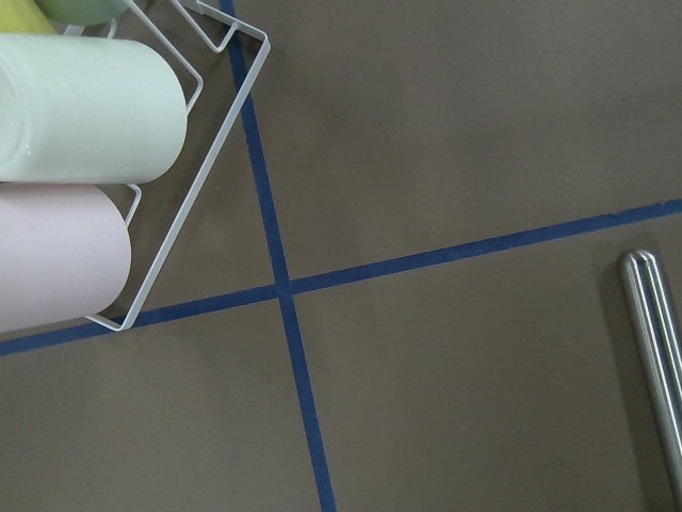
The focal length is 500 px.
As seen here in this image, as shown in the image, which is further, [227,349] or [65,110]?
[227,349]

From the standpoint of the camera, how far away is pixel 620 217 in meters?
0.338

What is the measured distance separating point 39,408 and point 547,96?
416 millimetres

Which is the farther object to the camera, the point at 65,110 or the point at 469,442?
the point at 469,442

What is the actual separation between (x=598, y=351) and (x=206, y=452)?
0.923ft

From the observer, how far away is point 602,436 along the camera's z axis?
0.341m

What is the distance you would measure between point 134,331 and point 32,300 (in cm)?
13.7

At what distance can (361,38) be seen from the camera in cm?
34.1

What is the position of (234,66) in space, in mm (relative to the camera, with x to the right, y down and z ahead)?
(-74, -133, 343)

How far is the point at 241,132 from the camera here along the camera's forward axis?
0.344 meters

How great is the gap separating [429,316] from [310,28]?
215mm

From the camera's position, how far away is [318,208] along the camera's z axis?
0.344 metres

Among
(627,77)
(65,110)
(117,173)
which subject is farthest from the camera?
(627,77)

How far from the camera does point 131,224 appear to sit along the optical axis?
1.137 feet

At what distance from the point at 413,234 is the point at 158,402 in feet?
0.704

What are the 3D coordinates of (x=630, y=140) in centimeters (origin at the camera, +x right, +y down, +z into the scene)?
(19.7, -8.1, 33.7)

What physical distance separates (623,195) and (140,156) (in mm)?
306

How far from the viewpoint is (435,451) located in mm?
345

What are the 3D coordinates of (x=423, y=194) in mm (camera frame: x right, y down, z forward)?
(57, -44, 342)

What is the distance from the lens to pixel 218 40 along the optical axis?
0.342 metres

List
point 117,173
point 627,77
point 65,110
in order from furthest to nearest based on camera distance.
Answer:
point 627,77
point 117,173
point 65,110

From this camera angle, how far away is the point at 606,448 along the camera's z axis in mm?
341
